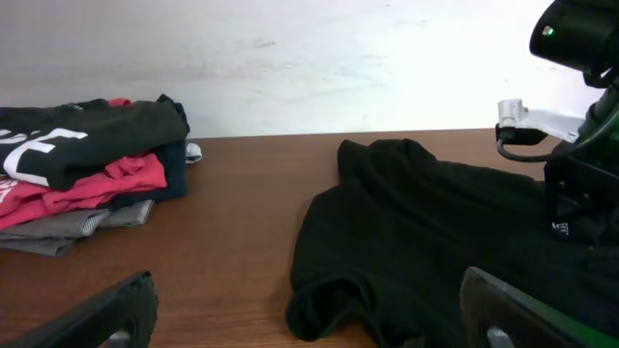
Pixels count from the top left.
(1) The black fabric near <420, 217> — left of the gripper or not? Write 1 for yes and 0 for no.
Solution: 0
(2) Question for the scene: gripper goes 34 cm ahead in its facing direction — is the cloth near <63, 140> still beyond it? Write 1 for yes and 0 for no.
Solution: 0
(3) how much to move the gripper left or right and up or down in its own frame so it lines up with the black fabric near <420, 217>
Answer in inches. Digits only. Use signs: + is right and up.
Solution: [5, -6]
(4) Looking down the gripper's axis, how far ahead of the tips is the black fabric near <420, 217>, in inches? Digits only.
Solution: 10
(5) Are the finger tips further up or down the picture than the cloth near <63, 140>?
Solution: down
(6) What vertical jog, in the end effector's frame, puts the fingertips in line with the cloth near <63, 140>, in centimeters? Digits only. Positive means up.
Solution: -4
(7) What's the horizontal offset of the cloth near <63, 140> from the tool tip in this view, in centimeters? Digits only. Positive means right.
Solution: -27
